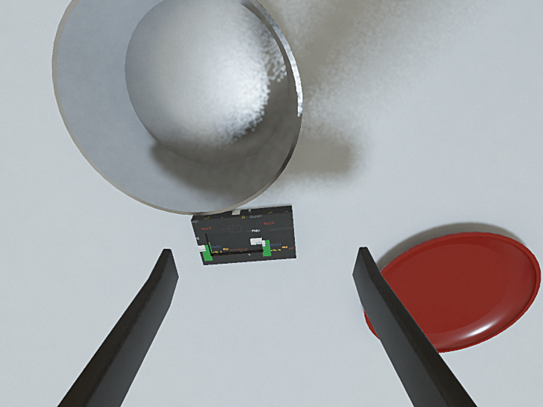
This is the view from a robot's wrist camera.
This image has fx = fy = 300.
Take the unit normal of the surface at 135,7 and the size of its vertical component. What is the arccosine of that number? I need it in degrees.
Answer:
88
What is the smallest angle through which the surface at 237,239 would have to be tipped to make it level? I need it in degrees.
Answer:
0
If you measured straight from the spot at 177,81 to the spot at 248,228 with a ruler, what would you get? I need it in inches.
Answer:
5
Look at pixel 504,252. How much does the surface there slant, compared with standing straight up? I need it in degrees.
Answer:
69
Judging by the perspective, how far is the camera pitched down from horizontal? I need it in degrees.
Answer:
60
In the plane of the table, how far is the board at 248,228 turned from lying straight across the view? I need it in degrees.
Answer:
6
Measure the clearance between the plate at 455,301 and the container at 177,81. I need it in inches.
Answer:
6
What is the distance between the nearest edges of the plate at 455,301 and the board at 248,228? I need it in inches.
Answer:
3
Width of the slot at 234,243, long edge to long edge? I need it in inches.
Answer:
1
